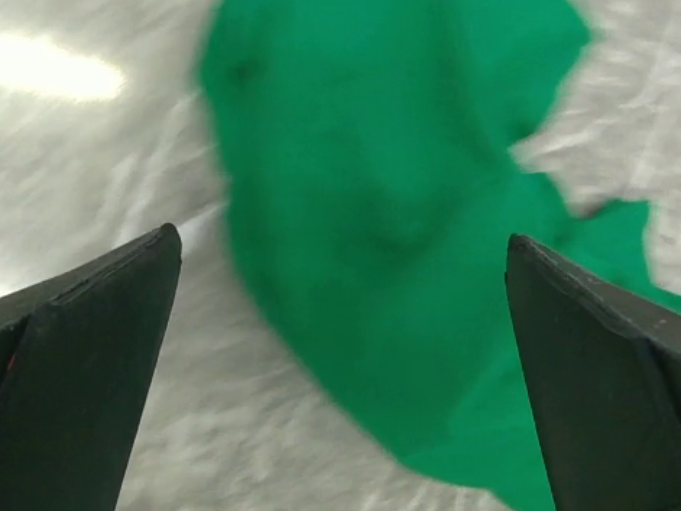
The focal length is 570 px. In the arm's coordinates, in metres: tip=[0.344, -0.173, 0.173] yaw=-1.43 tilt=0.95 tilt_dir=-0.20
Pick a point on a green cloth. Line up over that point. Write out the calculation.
Green cloth: pixel (383, 51)
Spot straight below the gripper: (226, 207)
Error right in the image ≈ 0.069 m
Error up in the image ≈ 0.079 m
Image right, in the arm's axes = (cos(yaw), sin(yaw)) = (cos(-1.43), sin(-1.43)) = (0.140, -0.990)
Image up, in the arm's axes = (-sin(yaw), cos(yaw)) = (0.990, 0.140)
Move = error right · image right + error up · image up = 0.069 · (0.140, -0.990) + 0.079 · (0.990, 0.140) = (0.088, -0.057) m
Target = tip + move = (0.344, -0.173) + (0.088, -0.057) = (0.432, -0.230) m
Distance to move = √(0.088² + (-0.057)²) = 0.105 m
Lined up already (within 0.02 m)? 0.105 ≥ 0.02, so no
